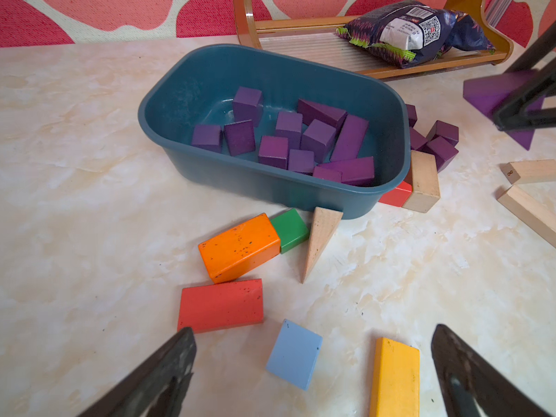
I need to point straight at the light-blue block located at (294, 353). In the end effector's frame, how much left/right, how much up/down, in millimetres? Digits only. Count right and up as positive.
[-10, -63]

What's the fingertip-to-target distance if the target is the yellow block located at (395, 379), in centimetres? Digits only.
11.2

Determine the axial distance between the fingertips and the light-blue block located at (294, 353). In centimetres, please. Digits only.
3.2

